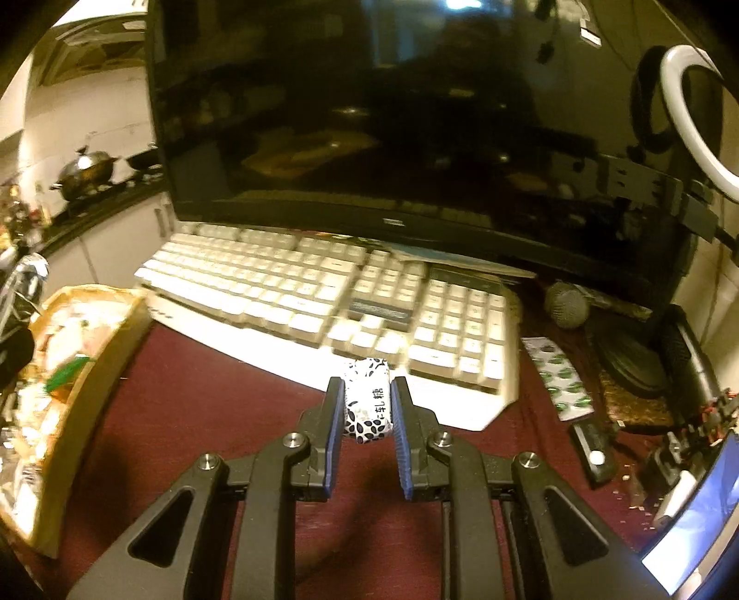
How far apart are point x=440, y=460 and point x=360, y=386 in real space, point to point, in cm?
It comes to 5.2 cm.
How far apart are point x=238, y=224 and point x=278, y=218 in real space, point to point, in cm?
It comes to 7.0 cm.
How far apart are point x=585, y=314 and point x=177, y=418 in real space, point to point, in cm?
It comes to 39.8 cm.
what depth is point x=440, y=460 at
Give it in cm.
I'd say 7.3 cm.
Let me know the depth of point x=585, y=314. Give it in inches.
The depth is 9.7 in.
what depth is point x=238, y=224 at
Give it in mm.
344 mm, roughly.
